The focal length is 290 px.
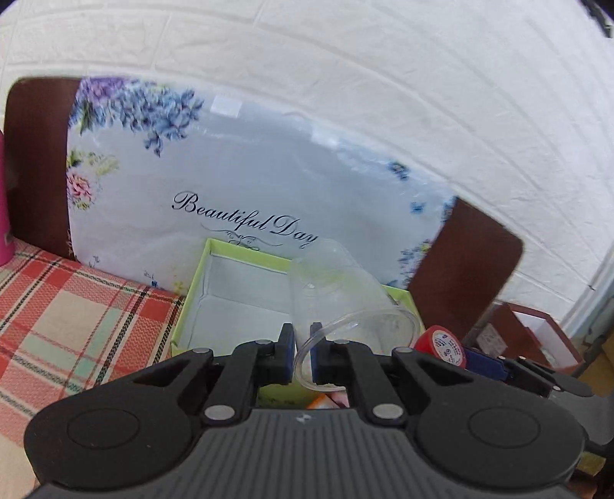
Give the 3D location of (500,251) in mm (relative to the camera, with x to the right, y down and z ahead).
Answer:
(316, -13, 377)

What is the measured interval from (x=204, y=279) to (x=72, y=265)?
212mm

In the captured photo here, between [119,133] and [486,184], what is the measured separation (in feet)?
1.54

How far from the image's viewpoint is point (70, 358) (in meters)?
0.21

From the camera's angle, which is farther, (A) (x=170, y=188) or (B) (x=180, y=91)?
(A) (x=170, y=188)

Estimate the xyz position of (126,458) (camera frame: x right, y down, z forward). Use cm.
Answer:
(-3.5, 3.9, 3.8)

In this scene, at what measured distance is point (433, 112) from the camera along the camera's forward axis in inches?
11.05

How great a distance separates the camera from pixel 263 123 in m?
0.26

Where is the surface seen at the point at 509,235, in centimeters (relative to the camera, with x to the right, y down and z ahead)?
(32.5, -3.8, 36.4)

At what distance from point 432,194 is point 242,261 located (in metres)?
0.24

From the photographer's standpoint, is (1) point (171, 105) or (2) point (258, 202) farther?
(2) point (258, 202)

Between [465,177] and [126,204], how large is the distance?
430 mm

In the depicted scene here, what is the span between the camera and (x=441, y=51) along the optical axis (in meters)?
0.24

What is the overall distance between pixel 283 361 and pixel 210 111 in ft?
0.82

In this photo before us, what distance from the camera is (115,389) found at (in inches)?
2.36

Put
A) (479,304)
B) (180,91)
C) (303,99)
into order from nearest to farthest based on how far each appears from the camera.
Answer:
(180,91) → (303,99) → (479,304)

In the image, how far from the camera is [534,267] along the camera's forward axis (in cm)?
43.9

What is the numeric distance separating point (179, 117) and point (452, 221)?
1.145ft

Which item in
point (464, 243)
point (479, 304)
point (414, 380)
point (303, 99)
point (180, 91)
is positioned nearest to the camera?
point (414, 380)

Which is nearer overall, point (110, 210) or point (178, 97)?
point (178, 97)

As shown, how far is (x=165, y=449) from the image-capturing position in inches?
1.71

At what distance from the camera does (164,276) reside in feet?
1.14

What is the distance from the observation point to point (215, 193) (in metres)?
0.29
